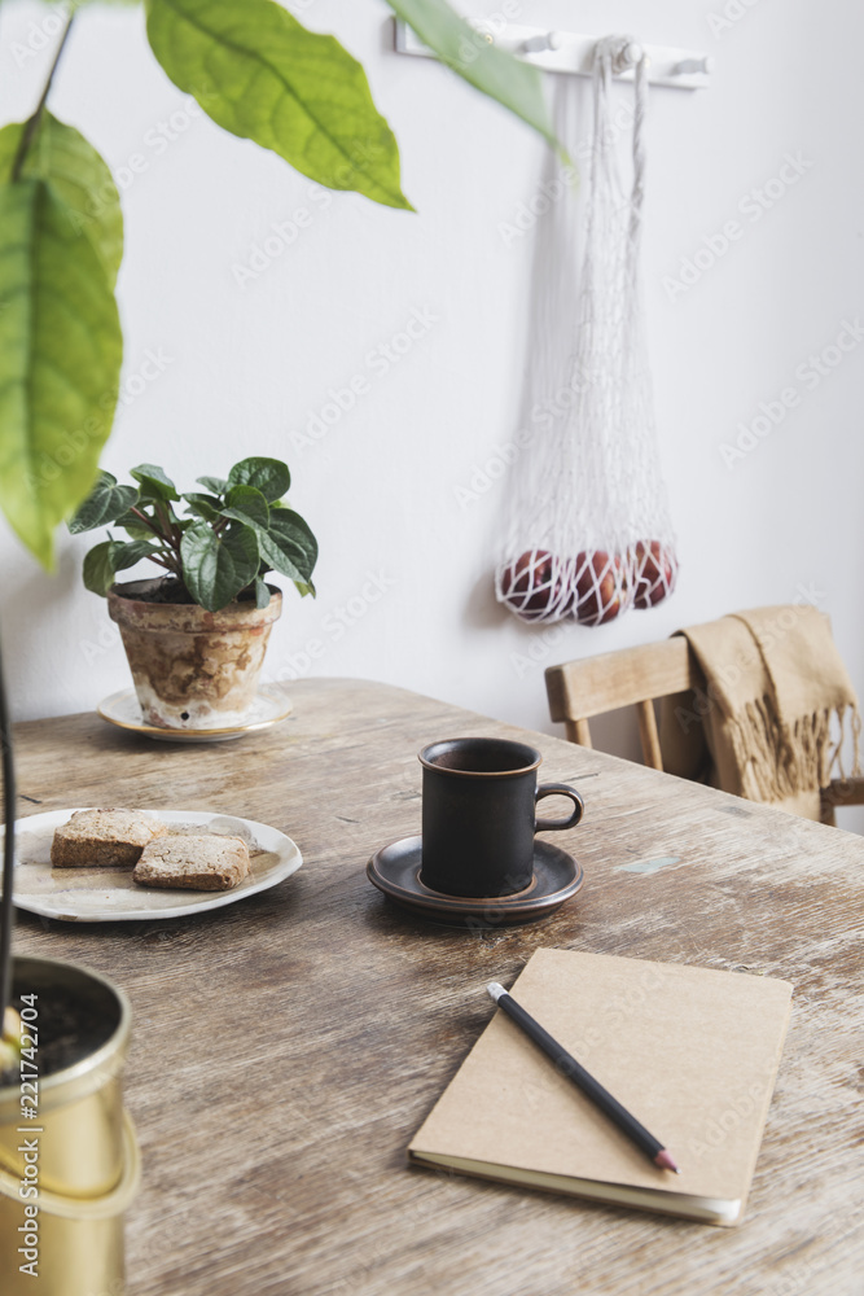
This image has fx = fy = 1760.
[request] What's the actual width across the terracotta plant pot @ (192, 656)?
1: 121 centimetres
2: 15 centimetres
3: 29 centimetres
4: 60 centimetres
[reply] 2
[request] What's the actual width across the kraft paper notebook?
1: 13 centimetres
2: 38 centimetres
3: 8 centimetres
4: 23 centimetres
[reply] 1
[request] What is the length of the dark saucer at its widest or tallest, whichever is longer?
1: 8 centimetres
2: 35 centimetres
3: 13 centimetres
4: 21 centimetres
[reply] 3
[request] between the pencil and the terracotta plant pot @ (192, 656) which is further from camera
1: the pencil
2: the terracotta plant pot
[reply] 2
